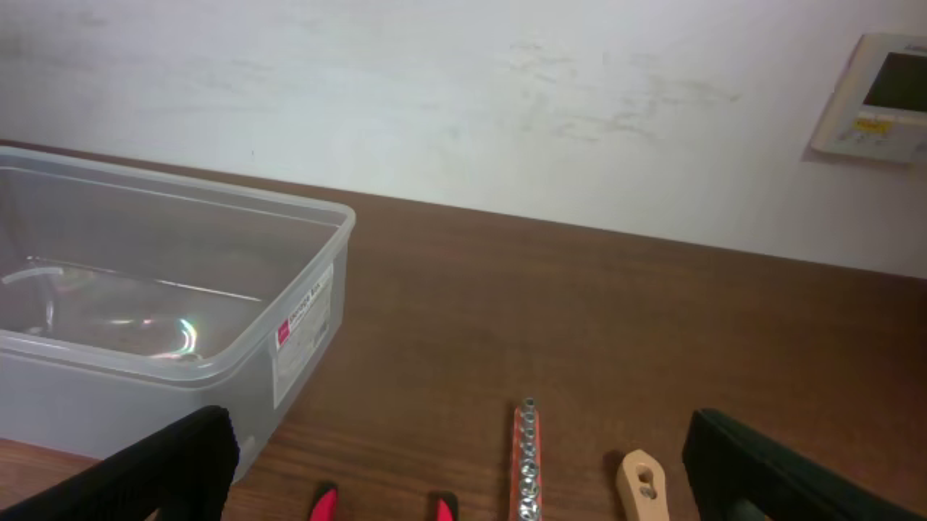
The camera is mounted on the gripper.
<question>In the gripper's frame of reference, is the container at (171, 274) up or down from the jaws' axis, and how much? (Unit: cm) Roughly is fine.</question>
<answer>down 11 centimetres</answer>
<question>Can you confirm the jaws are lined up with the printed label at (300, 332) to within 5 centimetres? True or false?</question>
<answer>false</answer>
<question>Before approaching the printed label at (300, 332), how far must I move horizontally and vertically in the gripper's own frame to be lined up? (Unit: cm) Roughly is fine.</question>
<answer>left 10 centimetres, down 8 centimetres</answer>
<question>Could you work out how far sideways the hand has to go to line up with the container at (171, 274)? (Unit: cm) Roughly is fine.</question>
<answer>left 25 centimetres</answer>
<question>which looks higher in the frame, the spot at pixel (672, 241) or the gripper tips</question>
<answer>the spot at pixel (672, 241)</answer>
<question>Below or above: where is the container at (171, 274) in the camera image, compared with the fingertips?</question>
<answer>above</answer>
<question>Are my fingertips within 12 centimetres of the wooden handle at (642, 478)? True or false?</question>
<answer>false</answer>
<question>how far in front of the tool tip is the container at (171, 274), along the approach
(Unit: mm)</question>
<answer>288 millimetres</answer>
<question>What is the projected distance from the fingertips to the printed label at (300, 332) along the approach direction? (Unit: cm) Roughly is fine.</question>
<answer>16 centimetres</answer>
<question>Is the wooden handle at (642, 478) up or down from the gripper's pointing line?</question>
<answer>down</answer>
